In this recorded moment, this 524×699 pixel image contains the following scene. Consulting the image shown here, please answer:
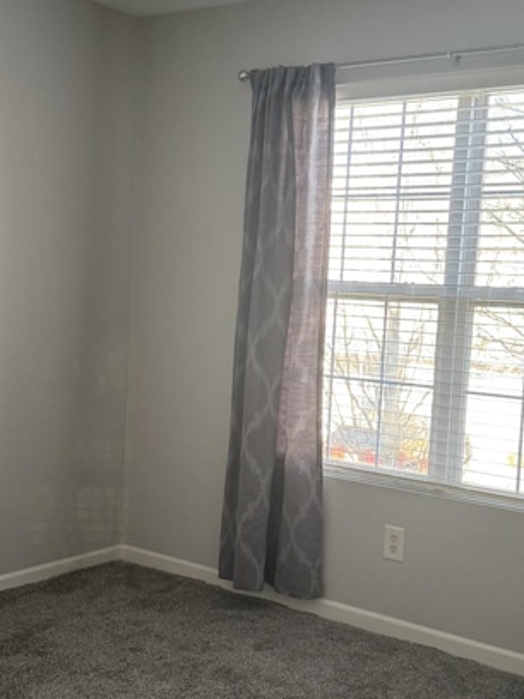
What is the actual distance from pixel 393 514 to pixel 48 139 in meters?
2.10

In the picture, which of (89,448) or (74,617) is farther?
(89,448)

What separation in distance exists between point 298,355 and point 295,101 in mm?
1007

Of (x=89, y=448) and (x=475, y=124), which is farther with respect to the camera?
(x=89, y=448)

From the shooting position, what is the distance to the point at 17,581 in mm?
4101

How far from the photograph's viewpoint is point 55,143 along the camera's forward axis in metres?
4.14

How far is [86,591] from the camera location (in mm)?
4049

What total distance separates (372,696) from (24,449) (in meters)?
1.82

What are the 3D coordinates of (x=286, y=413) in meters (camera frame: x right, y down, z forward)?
(0.10, 0.26, 3.93)

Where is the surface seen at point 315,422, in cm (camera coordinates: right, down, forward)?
(21, 29, 387)

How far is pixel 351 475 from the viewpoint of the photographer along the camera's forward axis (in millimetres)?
3868

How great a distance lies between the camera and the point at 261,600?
4.02 meters

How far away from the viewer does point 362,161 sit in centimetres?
385

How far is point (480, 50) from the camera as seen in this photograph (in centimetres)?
352

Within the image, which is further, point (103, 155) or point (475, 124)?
point (103, 155)

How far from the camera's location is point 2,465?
13.2 feet

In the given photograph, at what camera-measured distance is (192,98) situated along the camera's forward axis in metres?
4.33

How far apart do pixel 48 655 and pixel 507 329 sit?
1.99 m

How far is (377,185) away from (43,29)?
5.10ft

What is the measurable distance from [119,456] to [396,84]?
6.84ft

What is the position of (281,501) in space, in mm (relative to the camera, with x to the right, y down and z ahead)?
(80, 623, 3980)
